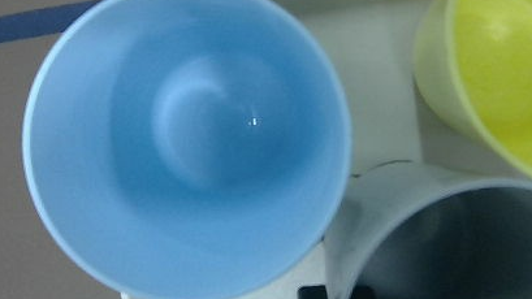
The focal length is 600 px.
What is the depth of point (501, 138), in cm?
21.3
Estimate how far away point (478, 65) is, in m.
0.222
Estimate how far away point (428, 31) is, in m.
0.184
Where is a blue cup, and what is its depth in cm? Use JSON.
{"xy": [186, 124], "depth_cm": 22.2}
